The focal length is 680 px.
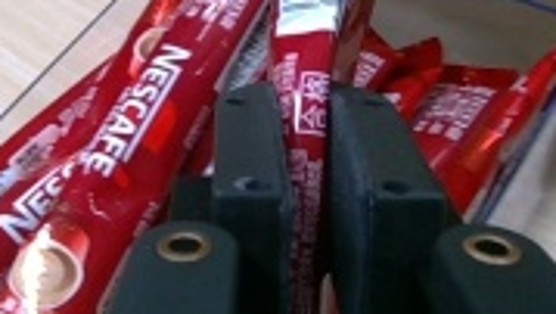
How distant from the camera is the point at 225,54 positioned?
0.172 meters

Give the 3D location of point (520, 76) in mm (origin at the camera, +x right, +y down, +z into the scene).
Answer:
(57, -19, 162)

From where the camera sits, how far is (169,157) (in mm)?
161

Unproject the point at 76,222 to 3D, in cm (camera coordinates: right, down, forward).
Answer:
(-4.5, 1.4, 15.0)

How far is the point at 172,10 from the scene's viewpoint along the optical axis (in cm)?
18.4

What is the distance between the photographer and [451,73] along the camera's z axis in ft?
0.578

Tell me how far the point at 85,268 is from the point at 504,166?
0.093m

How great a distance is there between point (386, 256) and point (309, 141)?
0.024 meters

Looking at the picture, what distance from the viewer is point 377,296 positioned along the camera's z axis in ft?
0.247

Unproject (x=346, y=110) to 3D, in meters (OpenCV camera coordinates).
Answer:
(0.009, -0.006, 0.090)

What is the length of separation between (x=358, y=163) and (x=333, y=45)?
0.025 m

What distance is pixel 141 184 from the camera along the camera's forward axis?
157 millimetres

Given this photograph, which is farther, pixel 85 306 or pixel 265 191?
pixel 85 306

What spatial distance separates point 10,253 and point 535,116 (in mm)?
122

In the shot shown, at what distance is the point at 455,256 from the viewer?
69mm

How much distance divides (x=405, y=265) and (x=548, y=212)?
164 millimetres

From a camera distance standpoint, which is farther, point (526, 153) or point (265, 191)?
point (526, 153)

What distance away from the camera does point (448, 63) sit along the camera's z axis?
0.595 ft

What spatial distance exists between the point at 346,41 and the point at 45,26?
24.1 cm

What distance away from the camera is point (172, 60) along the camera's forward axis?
168 mm
